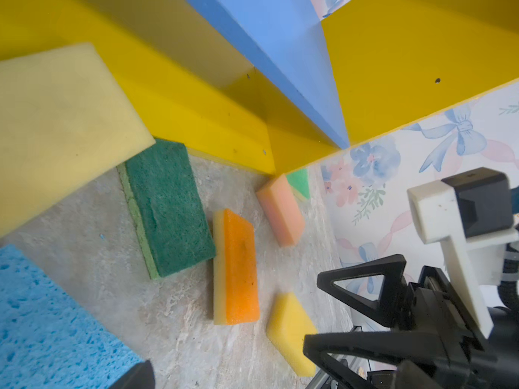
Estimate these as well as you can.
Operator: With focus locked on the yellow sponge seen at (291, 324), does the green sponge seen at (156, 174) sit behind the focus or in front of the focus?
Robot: in front of the focus
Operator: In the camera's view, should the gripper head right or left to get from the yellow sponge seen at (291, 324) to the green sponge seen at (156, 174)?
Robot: left
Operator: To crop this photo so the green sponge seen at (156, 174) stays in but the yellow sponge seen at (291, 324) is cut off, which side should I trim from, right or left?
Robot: right
